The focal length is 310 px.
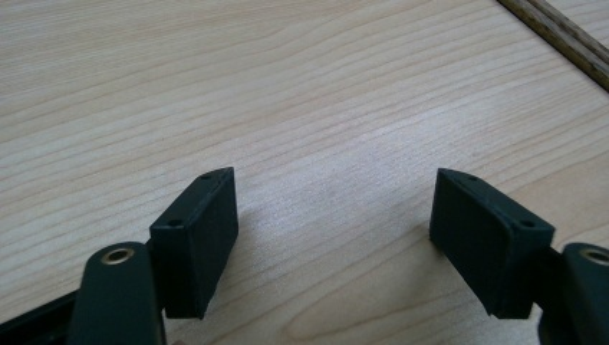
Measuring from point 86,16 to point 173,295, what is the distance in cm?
16.9

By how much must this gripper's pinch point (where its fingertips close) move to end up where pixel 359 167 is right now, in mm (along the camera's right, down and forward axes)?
(11, -9, 4)

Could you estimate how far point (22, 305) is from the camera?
3.65 inches

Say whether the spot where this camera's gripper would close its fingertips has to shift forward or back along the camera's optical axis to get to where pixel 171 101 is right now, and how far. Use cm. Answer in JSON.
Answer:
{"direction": "forward", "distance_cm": 2.0}

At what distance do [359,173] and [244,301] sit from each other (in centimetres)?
5.9

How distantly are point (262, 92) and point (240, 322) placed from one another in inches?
3.59

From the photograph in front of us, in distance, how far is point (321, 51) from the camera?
0.150 m

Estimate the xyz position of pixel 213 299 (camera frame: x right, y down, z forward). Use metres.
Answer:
(-0.028, 0.038, 0.094)

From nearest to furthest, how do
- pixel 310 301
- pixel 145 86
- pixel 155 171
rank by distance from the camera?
pixel 310 301 → pixel 155 171 → pixel 145 86

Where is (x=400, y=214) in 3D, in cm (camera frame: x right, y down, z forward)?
(3.3, 1.5, 10.9)

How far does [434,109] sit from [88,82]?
15.3 cm

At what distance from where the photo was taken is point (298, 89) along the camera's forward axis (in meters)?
0.137

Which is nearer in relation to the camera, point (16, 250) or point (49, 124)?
point (16, 250)

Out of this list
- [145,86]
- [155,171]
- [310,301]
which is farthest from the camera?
[145,86]

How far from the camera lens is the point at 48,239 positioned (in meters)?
0.103

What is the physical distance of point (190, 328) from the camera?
0.291 ft

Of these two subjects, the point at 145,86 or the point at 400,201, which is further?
the point at 145,86

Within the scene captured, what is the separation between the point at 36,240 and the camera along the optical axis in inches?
4.04

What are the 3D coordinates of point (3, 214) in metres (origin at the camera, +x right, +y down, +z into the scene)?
(-0.104, 0.014, 0.107)

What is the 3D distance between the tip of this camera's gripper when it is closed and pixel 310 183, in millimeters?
8

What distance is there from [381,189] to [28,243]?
0.121 meters

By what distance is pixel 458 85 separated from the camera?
0.140 meters

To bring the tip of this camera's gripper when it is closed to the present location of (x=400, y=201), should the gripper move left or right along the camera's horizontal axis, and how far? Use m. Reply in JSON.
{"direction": "right", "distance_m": 0.024}

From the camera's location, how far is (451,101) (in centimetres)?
13.5

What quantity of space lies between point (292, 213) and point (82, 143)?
3.48 inches

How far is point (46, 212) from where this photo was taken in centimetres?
10.7
